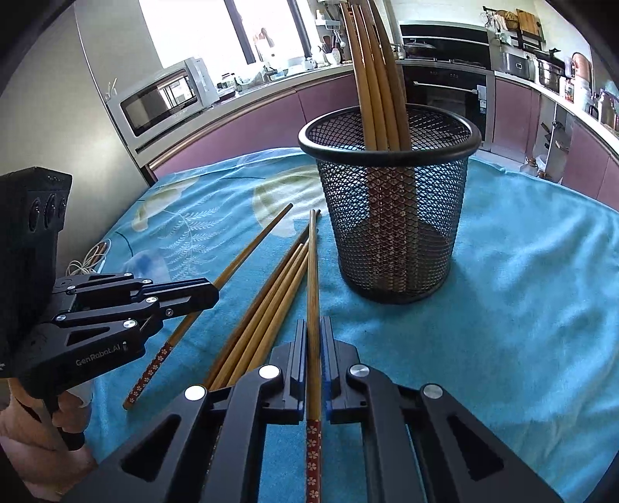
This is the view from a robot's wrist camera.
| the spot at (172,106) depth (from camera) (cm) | 62.8 |
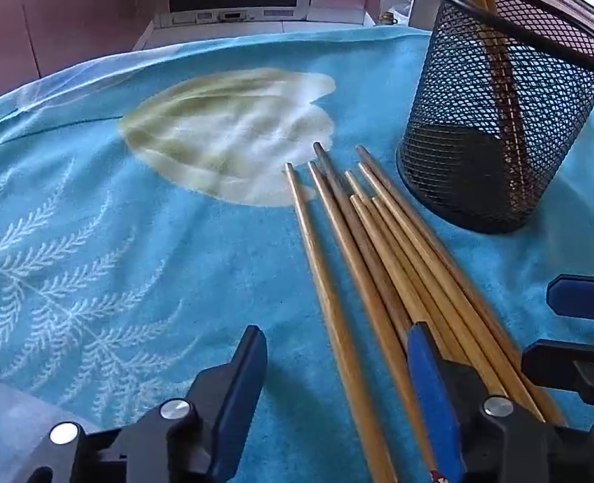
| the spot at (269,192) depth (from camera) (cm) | 18.0 |
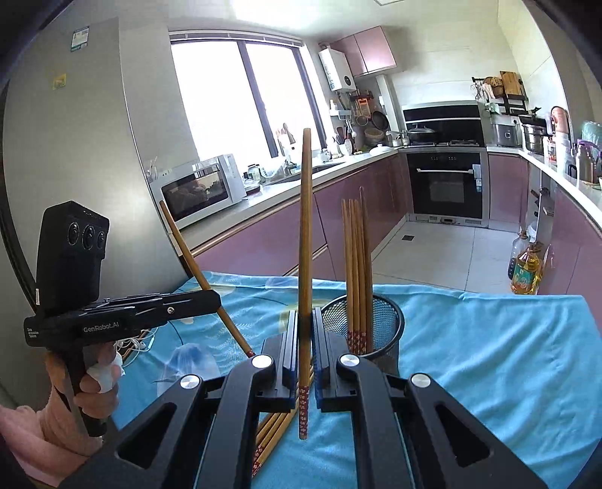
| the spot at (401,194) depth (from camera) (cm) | 216.2 |
